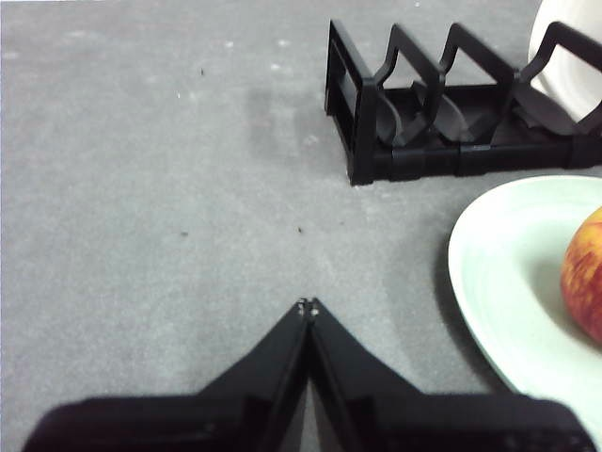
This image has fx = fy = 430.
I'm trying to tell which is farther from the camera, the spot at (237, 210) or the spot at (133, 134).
the spot at (133, 134)
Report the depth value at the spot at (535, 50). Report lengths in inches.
15.6 inches
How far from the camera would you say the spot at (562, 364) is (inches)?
8.1 inches
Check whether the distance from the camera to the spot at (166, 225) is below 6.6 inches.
nope
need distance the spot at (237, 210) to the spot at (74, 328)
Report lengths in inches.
4.6 inches
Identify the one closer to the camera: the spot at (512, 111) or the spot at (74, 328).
the spot at (74, 328)
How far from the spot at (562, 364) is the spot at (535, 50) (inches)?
12.2 inches
